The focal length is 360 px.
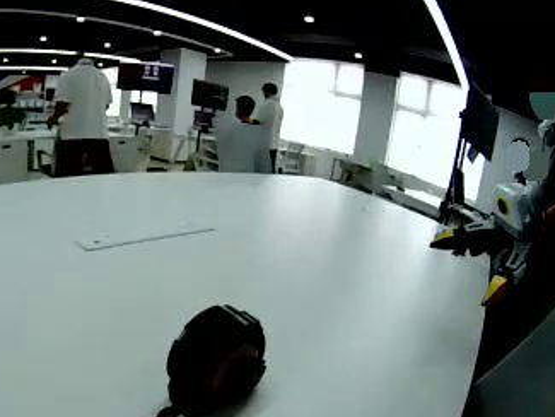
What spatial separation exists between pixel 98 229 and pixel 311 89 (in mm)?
6132

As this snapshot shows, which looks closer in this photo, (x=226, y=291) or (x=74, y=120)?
(x=226, y=291)

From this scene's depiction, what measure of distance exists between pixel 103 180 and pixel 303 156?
16.487 ft

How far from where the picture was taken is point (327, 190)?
1781mm

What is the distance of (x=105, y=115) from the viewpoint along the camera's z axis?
2980 mm

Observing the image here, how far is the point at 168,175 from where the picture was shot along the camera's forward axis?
1303 millimetres

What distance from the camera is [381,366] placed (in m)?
0.40

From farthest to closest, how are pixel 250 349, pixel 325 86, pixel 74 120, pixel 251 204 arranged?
pixel 325 86 > pixel 74 120 > pixel 251 204 > pixel 250 349

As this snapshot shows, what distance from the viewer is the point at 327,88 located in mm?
6080

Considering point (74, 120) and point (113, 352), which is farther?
point (74, 120)

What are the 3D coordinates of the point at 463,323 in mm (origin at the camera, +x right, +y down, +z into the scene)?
(367, 186, 604)

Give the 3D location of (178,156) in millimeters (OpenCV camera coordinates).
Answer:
(-1507, -844, 5534)

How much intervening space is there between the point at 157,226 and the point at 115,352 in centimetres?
42.6

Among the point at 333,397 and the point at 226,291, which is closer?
the point at 333,397

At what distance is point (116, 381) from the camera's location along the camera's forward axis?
0.27m

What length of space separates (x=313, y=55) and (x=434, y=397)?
6500mm

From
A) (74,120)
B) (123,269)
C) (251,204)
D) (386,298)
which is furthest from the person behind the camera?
(74,120)

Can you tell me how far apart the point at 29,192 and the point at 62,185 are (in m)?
0.12

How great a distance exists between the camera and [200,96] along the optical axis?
4.91m

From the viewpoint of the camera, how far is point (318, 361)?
0.38 meters

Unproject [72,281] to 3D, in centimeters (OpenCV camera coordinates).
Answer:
(-26.7, 9.0, 41.5)

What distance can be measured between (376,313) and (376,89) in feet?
18.31

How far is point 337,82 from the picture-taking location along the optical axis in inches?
234.17
